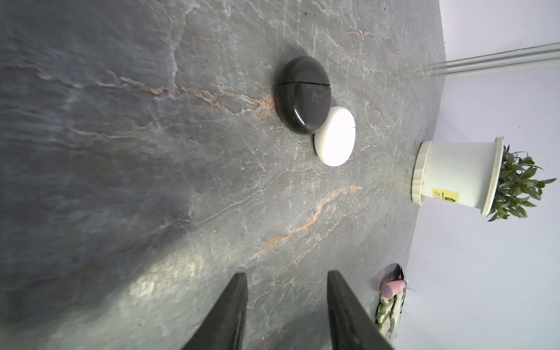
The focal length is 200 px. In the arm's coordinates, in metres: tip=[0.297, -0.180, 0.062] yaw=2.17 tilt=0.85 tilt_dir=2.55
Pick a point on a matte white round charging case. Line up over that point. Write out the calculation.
Matte white round charging case: at (334, 136)
Spot straight below the gripper: (226, 246)
Offset right in the picture ≈ 0.092 m
Offset up in the picture ≈ 0.064 m
Picture right, in the arm's axes = (cos(yaw), sin(yaw)) = (cos(2.17), sin(2.17)) = (-0.564, 0.826)
Picture up, in the arm's axes = (-sin(yaw), cos(yaw)) = (-0.826, -0.564)
Move = offset right · picture right + offset up · picture up = 0.092 · (-0.564, 0.826) + 0.064 · (-0.826, -0.564) = (-0.105, 0.040) m
Target = tip + move = (0.297, -0.180) + (-0.105, 0.040) = (0.192, -0.140) m
Distance to move = √((-0.105)² + 0.040²) = 0.112 m
Lined up already (within 0.02 m)? 0.112 ≥ 0.02, so no
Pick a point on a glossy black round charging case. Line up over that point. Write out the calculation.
Glossy black round charging case: at (302, 95)
Spot straight below the gripper: (226, 246)
Offset right in the picture ≈ 0.046 m
Offset up in the picture ≈ 0.089 m
Picture right, in the arm's axes = (cos(yaw), sin(yaw)) = (cos(2.17), sin(2.17)) = (-0.564, 0.826)
Picture up, in the arm's axes = (-sin(yaw), cos(yaw)) = (-0.826, -0.564)
Move = offset right · picture right + offset up · picture up = 0.046 · (-0.564, 0.826) + 0.089 · (-0.826, -0.564) = (-0.099, -0.012) m
Target = tip + move = (0.297, -0.180) + (-0.099, -0.012) = (0.198, -0.192) m
Distance to move = √((-0.099)² + (-0.012)²) = 0.100 m
Lined up already (within 0.02 m)? 0.100 ≥ 0.02, so no
